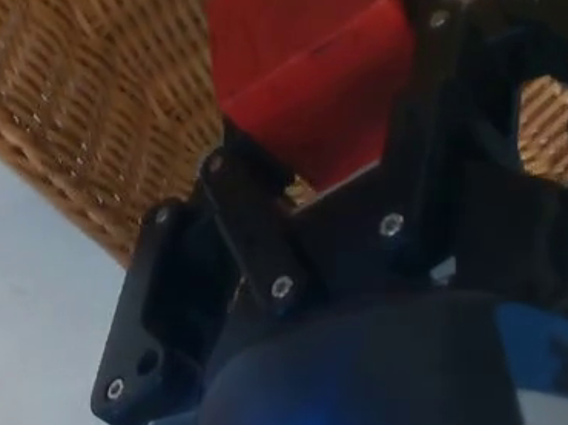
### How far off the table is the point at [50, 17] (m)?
0.018 m.

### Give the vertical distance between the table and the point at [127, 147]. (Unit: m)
0.033 m.

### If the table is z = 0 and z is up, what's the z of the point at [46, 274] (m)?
0.000 m.

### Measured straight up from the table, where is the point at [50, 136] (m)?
0.052 m.

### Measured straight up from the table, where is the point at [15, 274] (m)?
0.000 m.

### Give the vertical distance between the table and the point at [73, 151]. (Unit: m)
0.052 m.

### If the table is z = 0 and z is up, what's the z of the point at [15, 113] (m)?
0.056 m.

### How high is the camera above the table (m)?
0.281 m.

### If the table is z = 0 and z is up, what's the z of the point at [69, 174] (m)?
0.059 m.

